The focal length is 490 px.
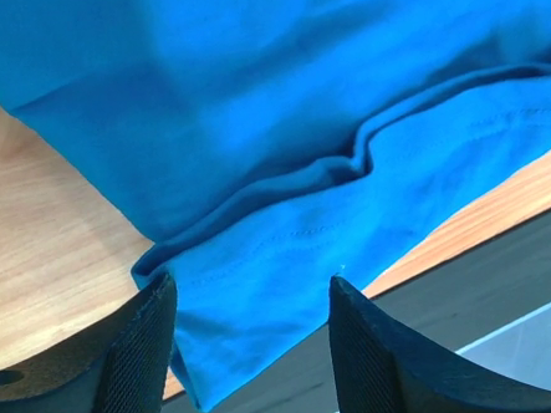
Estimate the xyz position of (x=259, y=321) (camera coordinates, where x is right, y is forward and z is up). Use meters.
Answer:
(-0.006, 0.176, -0.042)

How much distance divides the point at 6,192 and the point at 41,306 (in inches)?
2.21

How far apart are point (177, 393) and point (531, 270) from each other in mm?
236

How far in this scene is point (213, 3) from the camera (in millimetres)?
122

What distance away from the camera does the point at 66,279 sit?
0.17 m

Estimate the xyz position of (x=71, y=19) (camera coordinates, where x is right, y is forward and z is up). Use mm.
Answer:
(-45, 106, 41)

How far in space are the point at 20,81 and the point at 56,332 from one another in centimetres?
11.8

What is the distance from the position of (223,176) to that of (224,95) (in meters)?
0.03

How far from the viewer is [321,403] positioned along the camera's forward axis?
12.97 inches

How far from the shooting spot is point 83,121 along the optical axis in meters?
0.12

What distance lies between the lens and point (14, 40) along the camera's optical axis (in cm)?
10.2

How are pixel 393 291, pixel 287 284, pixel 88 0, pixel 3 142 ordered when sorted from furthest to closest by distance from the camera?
1. pixel 393 291
2. pixel 287 284
3. pixel 3 142
4. pixel 88 0

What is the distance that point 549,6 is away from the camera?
177 mm

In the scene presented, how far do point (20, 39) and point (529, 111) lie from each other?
0.16 m

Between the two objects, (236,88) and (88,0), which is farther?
(236,88)

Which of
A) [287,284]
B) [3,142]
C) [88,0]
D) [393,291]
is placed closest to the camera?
[88,0]

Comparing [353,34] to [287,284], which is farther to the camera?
[287,284]

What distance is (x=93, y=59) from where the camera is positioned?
115mm

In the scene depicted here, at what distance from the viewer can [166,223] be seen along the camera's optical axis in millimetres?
147

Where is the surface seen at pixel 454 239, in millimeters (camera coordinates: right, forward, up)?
(96, 263, -18)

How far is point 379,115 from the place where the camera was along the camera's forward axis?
0.553ft

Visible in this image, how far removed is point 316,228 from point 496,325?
0.838ft

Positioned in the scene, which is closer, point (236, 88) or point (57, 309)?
point (236, 88)
